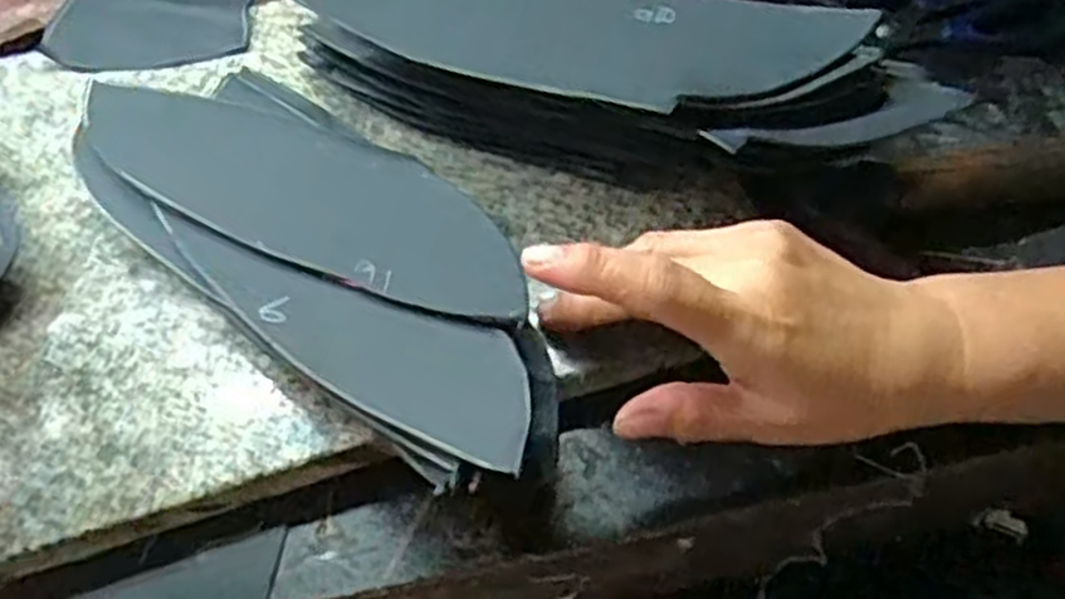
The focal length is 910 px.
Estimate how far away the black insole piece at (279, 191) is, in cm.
36.4
